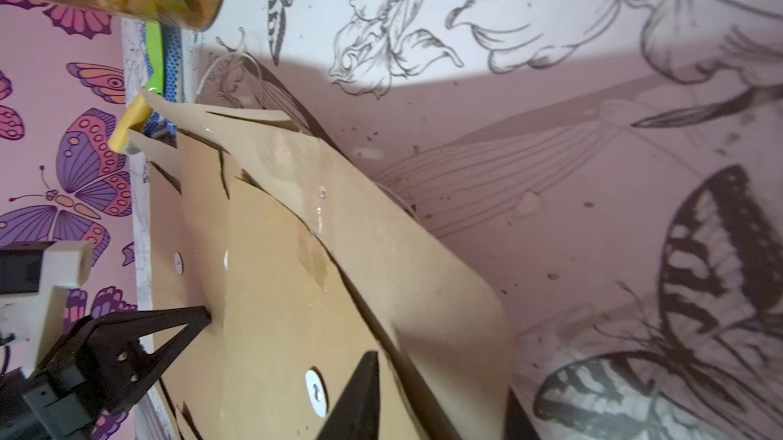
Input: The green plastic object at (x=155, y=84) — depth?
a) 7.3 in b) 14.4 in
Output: b
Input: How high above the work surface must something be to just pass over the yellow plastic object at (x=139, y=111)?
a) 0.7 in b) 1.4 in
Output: b
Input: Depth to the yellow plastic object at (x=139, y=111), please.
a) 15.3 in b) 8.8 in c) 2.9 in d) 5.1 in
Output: a
